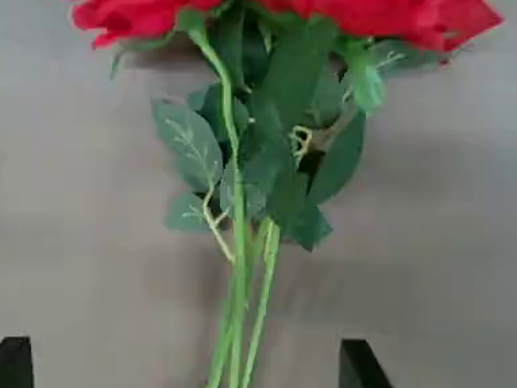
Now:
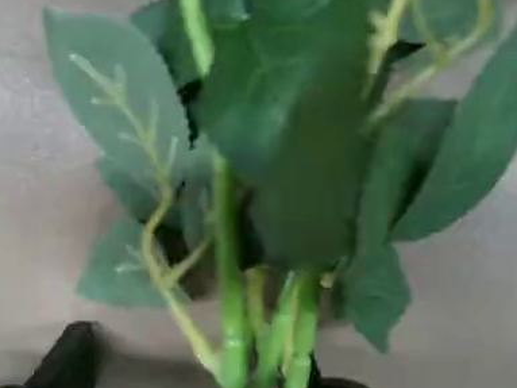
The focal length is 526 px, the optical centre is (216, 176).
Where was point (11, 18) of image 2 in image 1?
[134, 102]
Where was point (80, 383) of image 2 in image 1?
on the gripper
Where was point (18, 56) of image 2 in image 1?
[138, 121]
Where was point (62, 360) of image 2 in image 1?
on the gripper
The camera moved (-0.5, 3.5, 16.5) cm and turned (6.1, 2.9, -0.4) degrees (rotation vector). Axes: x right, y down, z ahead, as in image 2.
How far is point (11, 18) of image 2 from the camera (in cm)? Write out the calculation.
In image 1: (134, 102)
Lens distortion: small
Corrected for the turn = (134, 102) rotated by (-6.1, -2.9, 0.4) degrees = (108, 157)
Shift in y = 157 − 18 = 139 px
Pixels from centre = 157 − 176 = -19 px
Depth = (focal length × move down − pixels from centre × move ahead) / shift = (526 × 3.5 − (-19) × 16.5) / 139 = (1841 − (-313.5)) / 139 = 2154.5 / 139 = 15.5 cm
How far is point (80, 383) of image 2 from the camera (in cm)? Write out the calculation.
In image 1: it moves with the camera, so can't triangulate
Depth by eye ≈ 12.6 cm
